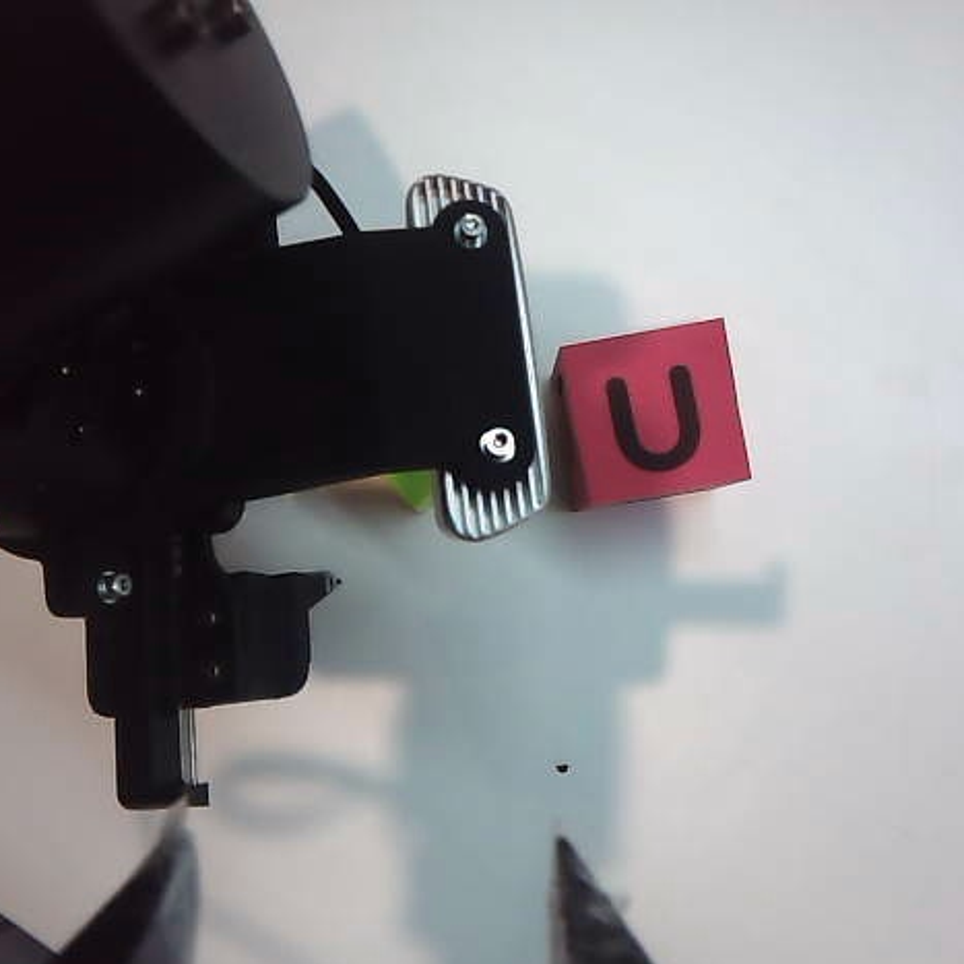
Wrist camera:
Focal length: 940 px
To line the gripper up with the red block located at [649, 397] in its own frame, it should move 2.5 in to the right and 1.7 in down.
